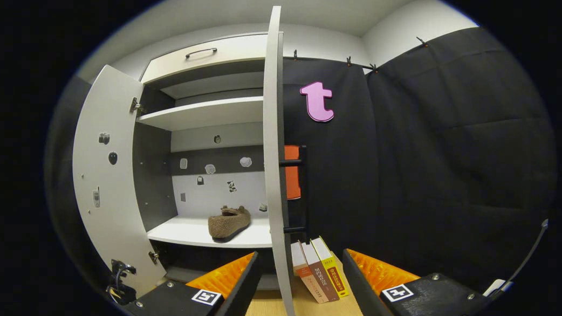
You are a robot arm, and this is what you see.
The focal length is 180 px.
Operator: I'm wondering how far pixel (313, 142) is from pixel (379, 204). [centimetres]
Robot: 64.9cm.
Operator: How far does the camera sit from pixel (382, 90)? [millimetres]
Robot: 996mm.
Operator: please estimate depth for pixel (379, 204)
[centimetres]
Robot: 97.3cm.
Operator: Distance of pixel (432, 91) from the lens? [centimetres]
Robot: 59.3cm.
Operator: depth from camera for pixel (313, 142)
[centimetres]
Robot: 98.8cm.
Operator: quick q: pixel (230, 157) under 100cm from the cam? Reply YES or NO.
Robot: YES.
